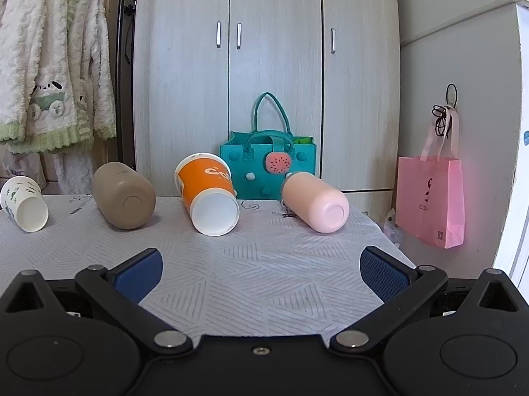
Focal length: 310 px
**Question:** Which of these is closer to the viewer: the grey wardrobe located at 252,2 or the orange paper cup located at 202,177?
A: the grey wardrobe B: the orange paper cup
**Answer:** B

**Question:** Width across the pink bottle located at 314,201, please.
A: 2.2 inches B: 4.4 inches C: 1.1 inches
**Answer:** A

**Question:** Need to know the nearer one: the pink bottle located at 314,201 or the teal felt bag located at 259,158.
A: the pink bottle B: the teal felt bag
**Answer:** A

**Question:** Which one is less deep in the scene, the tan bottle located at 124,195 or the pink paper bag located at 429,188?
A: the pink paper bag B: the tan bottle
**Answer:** B

